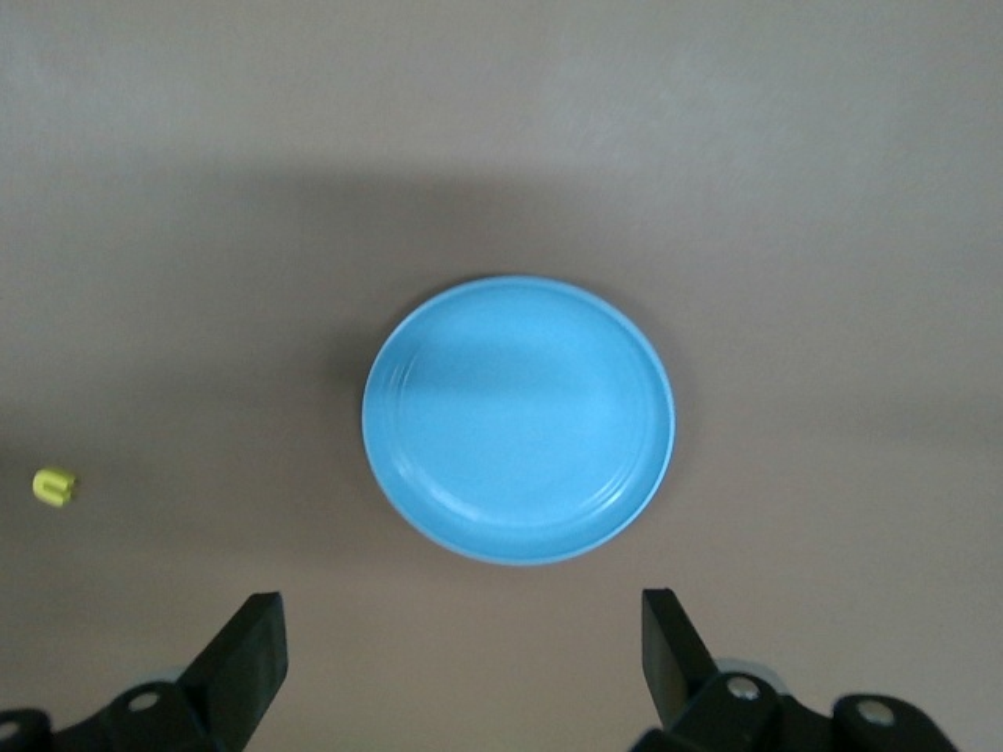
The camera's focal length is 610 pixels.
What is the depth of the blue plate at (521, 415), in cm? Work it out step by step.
Physical span: about 19.6 cm
Edges: (362, 419), (673, 419)
Span in pixels = 673 - 362 = 311 px
Distance from the camera = focal length * physical span / span in pixels = 610 * 19.6 / 311 = 38.4 cm
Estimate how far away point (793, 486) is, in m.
0.408
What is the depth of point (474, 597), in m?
0.457
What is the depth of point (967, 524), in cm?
40.8
